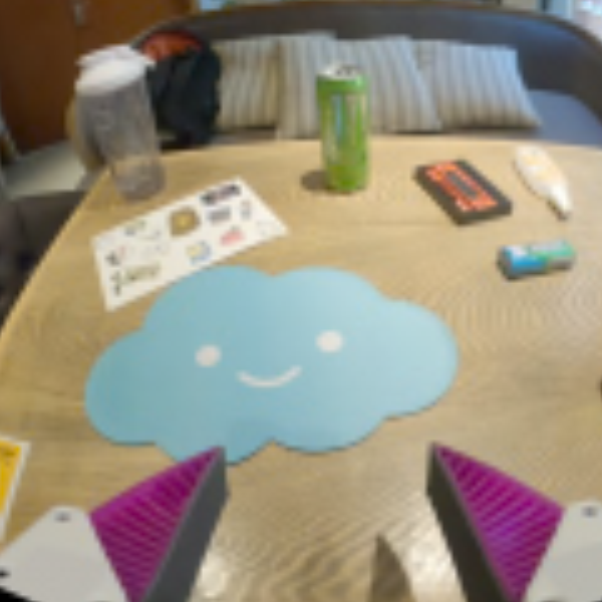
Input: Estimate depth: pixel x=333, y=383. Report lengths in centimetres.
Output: 34.5 centimetres.
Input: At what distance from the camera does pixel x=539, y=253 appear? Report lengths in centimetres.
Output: 39.6 centimetres.
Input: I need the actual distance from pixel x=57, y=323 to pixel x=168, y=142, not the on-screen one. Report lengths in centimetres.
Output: 89.1 centimetres.
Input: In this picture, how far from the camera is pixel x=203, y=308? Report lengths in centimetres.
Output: 41.9 centimetres.
